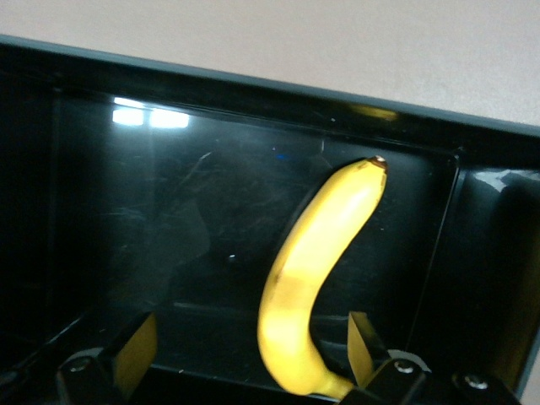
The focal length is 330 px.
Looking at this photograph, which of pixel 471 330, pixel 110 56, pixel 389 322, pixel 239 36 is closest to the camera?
pixel 110 56

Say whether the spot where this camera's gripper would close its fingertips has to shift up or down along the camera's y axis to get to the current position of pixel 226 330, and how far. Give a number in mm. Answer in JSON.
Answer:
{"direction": "down", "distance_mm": 39}

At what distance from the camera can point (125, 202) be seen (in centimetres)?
25.1

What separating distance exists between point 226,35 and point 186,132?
7.2 centimetres

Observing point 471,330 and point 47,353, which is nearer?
point 471,330

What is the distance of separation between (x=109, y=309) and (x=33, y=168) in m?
0.123

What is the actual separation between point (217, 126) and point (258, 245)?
9.4 cm

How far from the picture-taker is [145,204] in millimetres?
250

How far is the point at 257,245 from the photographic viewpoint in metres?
0.251

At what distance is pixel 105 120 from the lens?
241mm

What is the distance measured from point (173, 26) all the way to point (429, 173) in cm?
20.8

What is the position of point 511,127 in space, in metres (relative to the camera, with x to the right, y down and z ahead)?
(0.096, -0.032, 0.130)

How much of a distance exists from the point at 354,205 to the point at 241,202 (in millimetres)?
85

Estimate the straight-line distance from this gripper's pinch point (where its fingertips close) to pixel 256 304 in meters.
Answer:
0.097

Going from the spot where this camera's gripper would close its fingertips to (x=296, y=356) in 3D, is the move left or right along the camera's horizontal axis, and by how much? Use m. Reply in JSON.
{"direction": "right", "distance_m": 0.027}

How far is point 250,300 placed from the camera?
0.853ft

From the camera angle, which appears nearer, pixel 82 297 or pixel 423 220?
pixel 423 220

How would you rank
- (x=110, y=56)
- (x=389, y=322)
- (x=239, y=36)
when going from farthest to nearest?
(x=389, y=322) > (x=239, y=36) > (x=110, y=56)

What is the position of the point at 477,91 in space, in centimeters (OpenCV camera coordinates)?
(14.1, -7.8, 22.2)

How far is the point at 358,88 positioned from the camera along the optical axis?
226mm

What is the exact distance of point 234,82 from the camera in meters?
0.135

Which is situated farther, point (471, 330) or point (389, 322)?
point (389, 322)

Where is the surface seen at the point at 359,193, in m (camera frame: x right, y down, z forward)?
(0.054, -0.008, 0.203)

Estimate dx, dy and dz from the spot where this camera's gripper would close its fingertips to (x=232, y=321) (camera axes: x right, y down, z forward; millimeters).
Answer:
(-22, 31, 100)

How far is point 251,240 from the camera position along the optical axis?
0.251m

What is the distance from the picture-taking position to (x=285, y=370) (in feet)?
0.750

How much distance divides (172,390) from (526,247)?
0.267 metres
